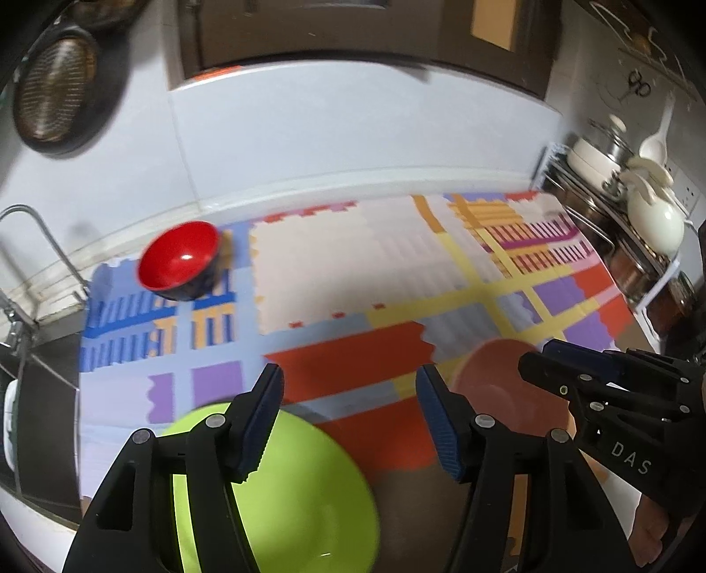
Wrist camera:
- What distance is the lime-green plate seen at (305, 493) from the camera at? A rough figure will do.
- ~7 in
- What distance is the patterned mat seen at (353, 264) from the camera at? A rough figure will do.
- ~14 in
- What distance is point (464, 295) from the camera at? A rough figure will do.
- ~13 in
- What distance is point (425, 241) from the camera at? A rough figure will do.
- ~15 in
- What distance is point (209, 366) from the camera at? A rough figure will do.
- ~10 in
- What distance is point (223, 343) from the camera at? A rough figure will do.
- ~11 in
